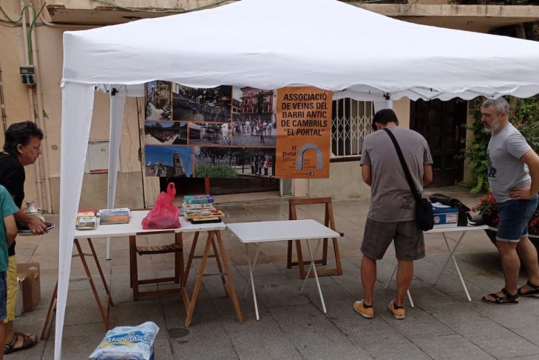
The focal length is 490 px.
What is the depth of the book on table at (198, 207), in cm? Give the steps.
Edges: (182, 207), (214, 207)
Physical size ≈ 26.5 cm
Apparent size = 214 - 182 = 32 px
Distance from the camera = focal length · physical size / apparent size = 490 · 26.5 / 32 = 405.8 cm
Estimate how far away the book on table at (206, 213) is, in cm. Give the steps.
Edges: (184, 214), (223, 213)
Physical size ≈ 31.9 cm
Apparent size = √((223 - 184)² + (214 - 213)²) = 39 px
Distance from the camera = focal length · physical size / apparent size = 490 · 31.9 / 39 = 400.8 cm
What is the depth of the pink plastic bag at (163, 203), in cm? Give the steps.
Edges: (170, 182), (170, 229)
Physical size ≈ 35.9 cm
Apparent size = 229 - 182 = 47 px
Distance from the camera = focal length · physical size / apparent size = 490 · 35.9 / 47 = 374.3 cm
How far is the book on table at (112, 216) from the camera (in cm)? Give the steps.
Edges: (98, 216), (130, 215)
Physical size ≈ 25.4 cm
Apparent size = √((130 - 98)² + (216 - 215)²) = 32 px
Distance from the camera = focal length · physical size / apparent size = 490 · 25.4 / 32 = 388.9 cm
